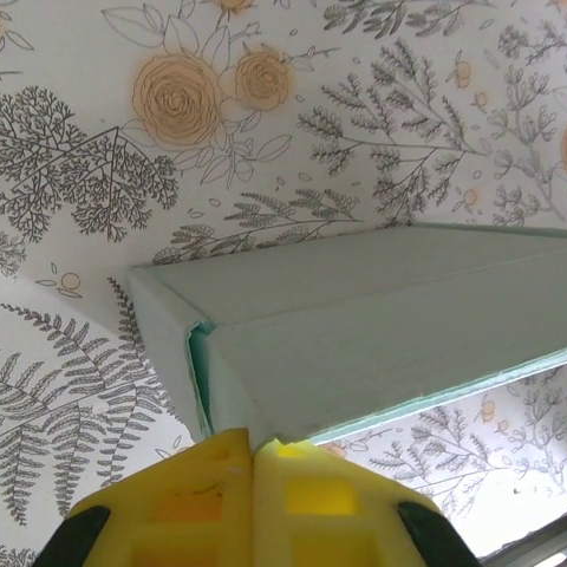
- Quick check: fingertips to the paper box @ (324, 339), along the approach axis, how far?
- 1.2 inches
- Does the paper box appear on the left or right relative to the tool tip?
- Right
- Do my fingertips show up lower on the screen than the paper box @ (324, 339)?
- Yes
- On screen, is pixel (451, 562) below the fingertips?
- Yes
